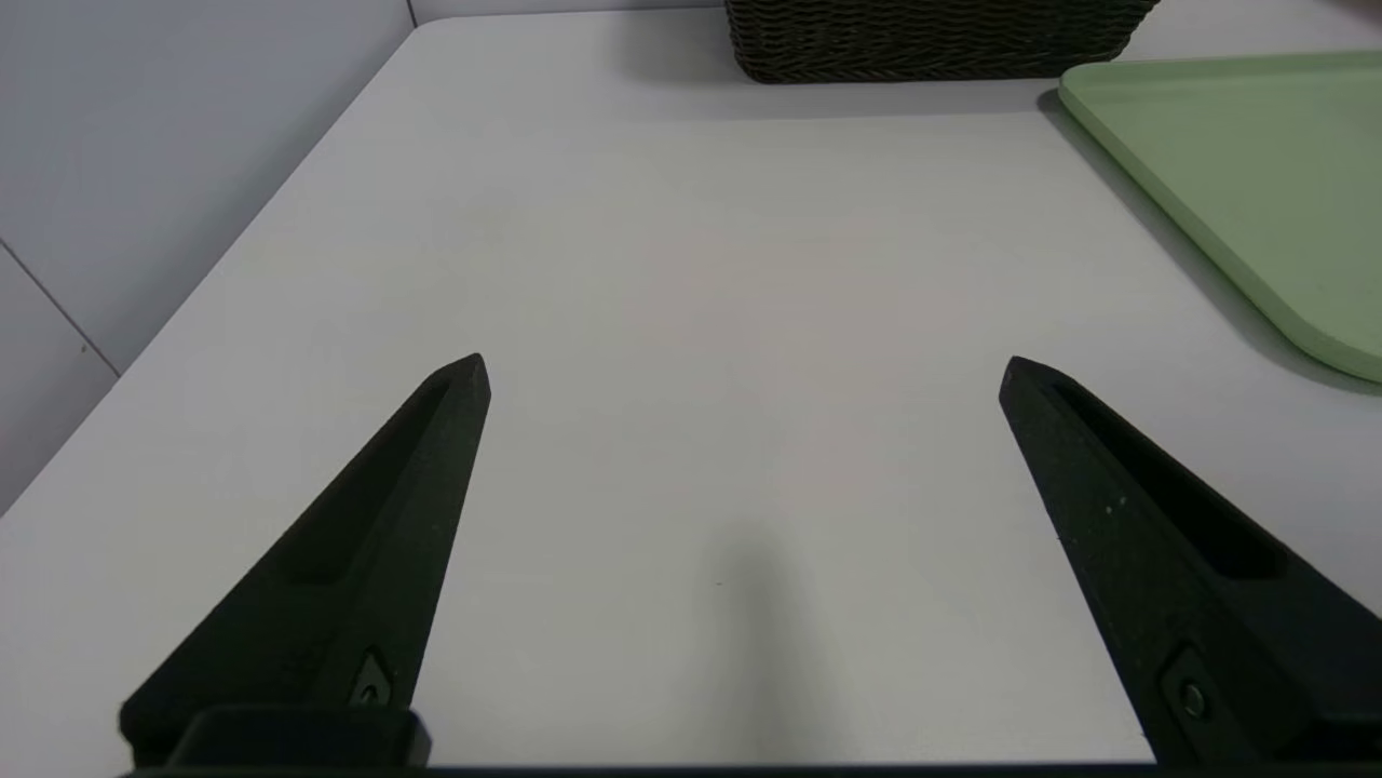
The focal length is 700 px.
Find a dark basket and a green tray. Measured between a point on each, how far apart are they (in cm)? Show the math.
Dark basket: pixel (808, 41), depth ≈ 41.2 cm
Green tray: pixel (1245, 136), depth ≈ 36.0 cm
Gap across the image ≈ 23.3 cm
Depth gap = 41.2 - 36.0 = 5.2 cm
Straight-line distance = √(gap across the image² + depth gap²) = √(23.3² + 5.2²) = 23.9 cm
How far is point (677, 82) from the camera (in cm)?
44.7
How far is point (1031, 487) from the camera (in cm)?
21.2
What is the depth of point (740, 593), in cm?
19.1
